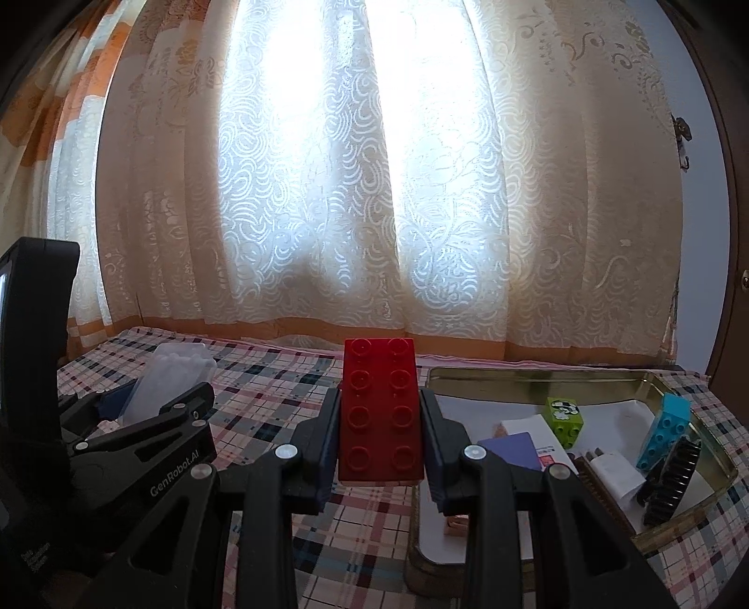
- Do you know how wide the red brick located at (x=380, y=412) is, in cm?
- 3.0 centimeters
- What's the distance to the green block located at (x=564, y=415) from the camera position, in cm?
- 20.4 centimeters
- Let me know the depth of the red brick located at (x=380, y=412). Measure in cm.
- 10.5 centimeters
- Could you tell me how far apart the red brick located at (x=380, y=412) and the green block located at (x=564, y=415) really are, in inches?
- 7.7 inches
